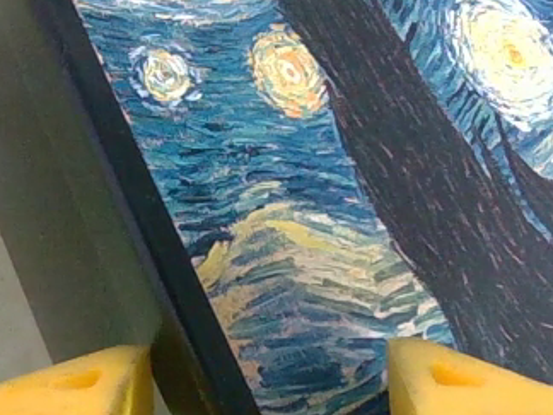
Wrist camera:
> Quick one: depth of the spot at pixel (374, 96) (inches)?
4.2 inches.
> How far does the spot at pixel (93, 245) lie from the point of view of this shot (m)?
0.096 metres.
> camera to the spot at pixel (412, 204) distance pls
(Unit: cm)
10.3 centimetres.
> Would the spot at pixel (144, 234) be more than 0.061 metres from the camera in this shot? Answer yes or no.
Yes.
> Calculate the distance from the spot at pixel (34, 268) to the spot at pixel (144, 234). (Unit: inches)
2.5 inches.
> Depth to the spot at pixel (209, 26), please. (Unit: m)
0.095 metres.
